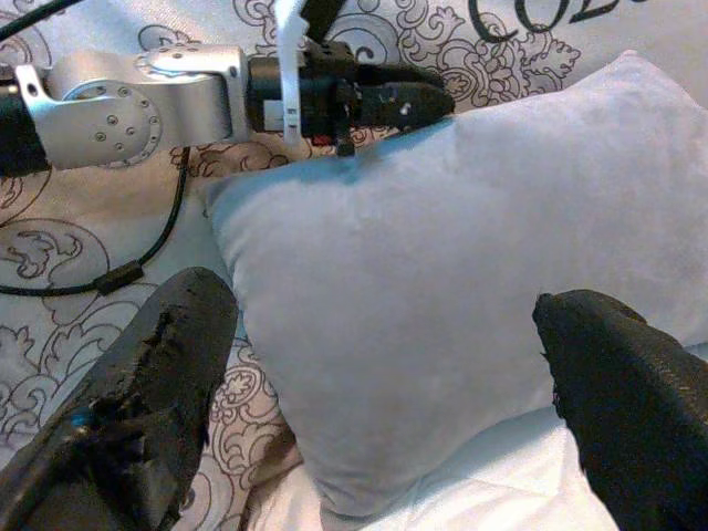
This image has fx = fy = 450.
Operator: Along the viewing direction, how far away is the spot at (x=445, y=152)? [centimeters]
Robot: ~31.1 cm.
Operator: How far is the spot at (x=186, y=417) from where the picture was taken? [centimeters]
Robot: ~7.2 cm.
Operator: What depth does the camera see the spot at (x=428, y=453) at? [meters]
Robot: ~0.306 m.
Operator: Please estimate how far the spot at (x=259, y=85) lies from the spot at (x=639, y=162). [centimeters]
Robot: ~27.4 cm.
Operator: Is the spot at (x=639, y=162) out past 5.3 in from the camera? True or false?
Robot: True.
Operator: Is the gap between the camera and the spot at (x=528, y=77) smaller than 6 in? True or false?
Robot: False.
